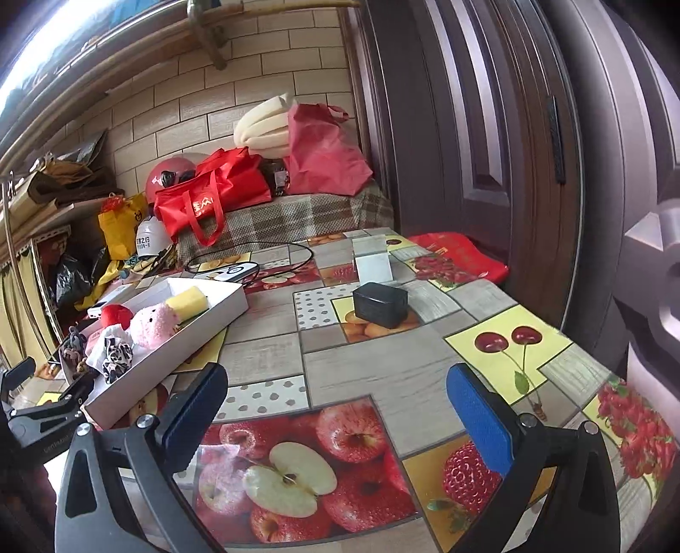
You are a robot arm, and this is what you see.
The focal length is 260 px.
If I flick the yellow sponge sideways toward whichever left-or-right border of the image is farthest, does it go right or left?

right

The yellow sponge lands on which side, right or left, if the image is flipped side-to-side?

right

